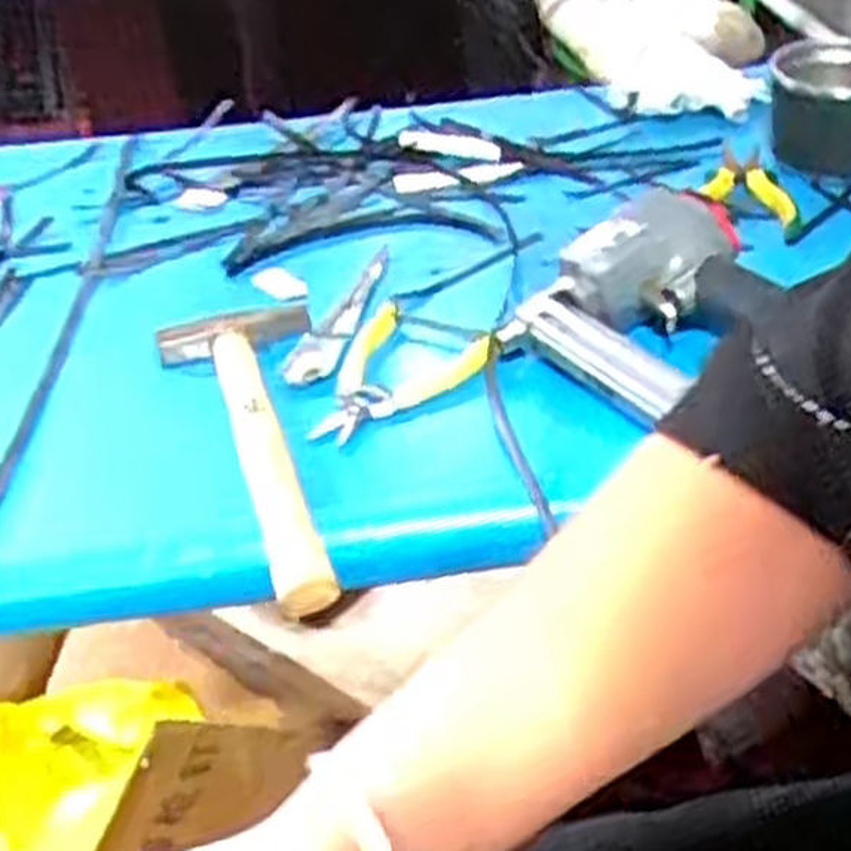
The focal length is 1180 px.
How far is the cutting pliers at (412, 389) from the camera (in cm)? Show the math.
Opposite edges: (307, 436), (494, 343)
Real size across the view ≈ 12.4 cm
Apparent size = √((494 - 307)² + (436 - 343)²) = 209 px
Depth = focal length · real size / apparent size = 1180 · 12.4 / 209 = 70.0 cm
